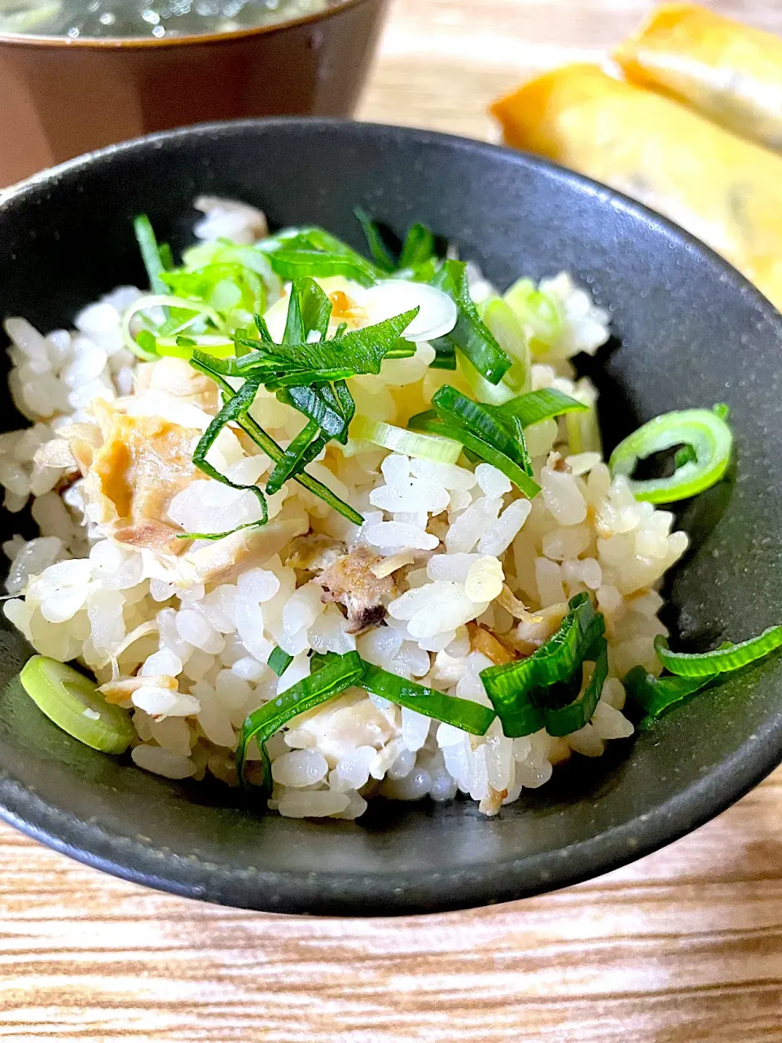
Can you estimate how long the sliced green onion at (x=544, y=671) is?
A: 0.020m
B: 0.032m
A
